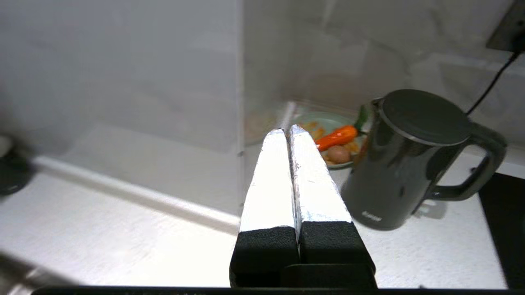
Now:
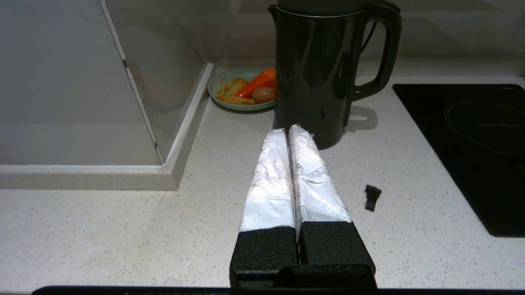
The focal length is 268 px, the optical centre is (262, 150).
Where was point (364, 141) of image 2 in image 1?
[427, 232]
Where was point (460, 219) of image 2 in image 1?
out of view
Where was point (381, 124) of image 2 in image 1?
[449, 215]
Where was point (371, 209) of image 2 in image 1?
out of view
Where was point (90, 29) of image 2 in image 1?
[223, 128]
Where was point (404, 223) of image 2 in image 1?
out of view
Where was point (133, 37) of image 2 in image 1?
[251, 127]
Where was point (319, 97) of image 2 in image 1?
[397, 194]
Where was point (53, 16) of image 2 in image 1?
[199, 114]
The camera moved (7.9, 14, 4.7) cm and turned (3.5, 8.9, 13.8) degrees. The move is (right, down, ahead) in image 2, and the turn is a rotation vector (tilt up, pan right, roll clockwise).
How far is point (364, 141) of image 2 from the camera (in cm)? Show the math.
Match in image 1: (427, 232)
Lens distortion: small
With the camera's turn undone = (427, 232) rotated by (-3.5, -8.9, -13.8) degrees = (392, 208)
Disparity in y = 208 − 141 = 67 px
Pixels from centre = 208 − 150 = 58 px
Depth = (focal length × move down − pixels from centre × move ahead) ÷ disparity = (268 × 14 − 58 × 4.7) ÷ 67 = (3752 − 272.6) ÷ 67 = 3479.4 ÷ 67 = 51.9 cm
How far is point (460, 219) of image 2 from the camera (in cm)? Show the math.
Match in image 1: out of view, so can't triangulate
Depth ≈ 38.5 cm
